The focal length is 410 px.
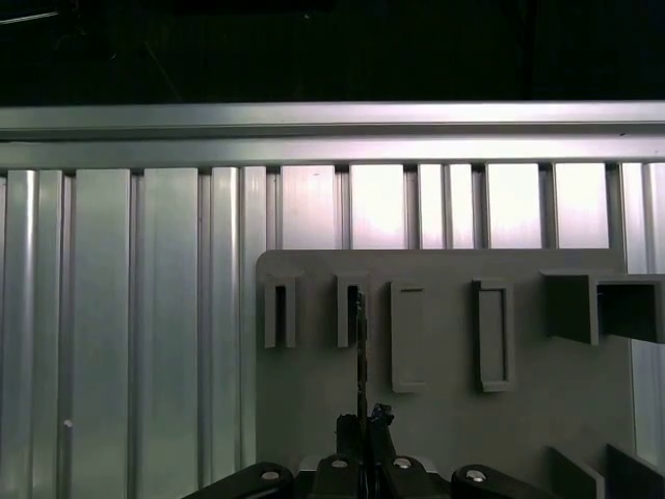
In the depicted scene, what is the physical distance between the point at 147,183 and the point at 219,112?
0.058 metres

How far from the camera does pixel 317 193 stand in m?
0.235

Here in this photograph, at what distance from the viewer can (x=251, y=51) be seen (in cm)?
102.2

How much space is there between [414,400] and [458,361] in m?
0.033

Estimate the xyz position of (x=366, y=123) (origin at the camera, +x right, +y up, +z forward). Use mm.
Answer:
(19, 75, 235)

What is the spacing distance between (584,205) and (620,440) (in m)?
0.132

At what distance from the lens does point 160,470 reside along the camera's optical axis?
0.228m

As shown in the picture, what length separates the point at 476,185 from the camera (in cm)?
24.0

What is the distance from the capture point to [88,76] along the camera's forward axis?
1.013 meters

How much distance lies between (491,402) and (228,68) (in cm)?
102.5

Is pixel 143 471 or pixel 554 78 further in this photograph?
pixel 554 78

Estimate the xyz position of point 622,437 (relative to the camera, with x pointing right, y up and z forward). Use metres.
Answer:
(0.160, -0.101, 0.224)

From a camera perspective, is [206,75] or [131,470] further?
[206,75]

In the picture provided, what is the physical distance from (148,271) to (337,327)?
0.112 meters

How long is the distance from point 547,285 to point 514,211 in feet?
0.148

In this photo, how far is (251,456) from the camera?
228 millimetres

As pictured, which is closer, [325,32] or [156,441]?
[156,441]

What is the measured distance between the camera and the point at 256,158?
0.236 meters

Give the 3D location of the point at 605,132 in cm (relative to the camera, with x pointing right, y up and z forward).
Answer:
(16.1, 7.2, 24.0)

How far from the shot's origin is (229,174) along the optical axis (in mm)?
236

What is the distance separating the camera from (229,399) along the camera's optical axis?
0.754 ft
